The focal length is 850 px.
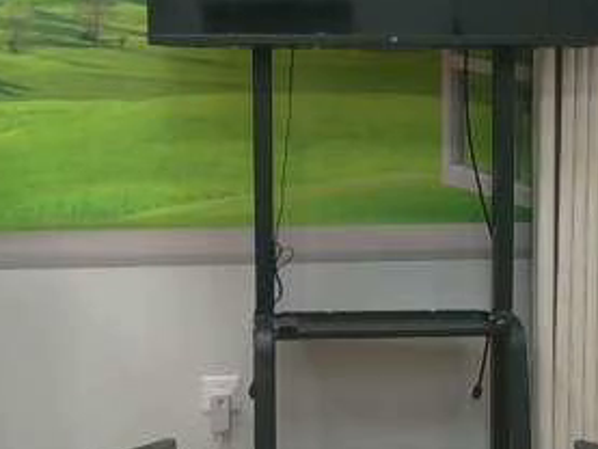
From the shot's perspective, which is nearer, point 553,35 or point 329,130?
point 553,35

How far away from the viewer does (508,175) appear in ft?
6.01

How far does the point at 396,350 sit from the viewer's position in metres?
1.99

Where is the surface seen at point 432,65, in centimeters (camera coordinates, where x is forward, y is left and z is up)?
(195.6, -31.0, 36.4)

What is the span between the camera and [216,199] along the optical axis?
6.380 ft

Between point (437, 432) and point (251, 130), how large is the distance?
0.84 metres

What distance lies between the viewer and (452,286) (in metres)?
1.99

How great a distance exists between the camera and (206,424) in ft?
6.46

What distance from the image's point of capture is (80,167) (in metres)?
1.93

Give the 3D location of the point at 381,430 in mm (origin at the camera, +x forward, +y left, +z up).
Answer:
(1995, -197, -495)

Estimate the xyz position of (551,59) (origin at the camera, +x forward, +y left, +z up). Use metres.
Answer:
(1.841, -0.553, 0.360)

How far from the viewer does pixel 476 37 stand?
1.69m

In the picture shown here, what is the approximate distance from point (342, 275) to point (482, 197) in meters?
0.38

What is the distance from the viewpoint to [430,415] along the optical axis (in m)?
2.00

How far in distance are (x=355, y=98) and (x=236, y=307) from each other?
55.4cm

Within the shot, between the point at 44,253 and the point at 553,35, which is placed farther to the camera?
the point at 44,253

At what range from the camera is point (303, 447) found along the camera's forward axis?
6.521 ft

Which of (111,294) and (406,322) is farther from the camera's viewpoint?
(111,294)

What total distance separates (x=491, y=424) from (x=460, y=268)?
1.272 ft

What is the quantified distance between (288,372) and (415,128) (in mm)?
642

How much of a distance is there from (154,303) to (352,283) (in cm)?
46.0
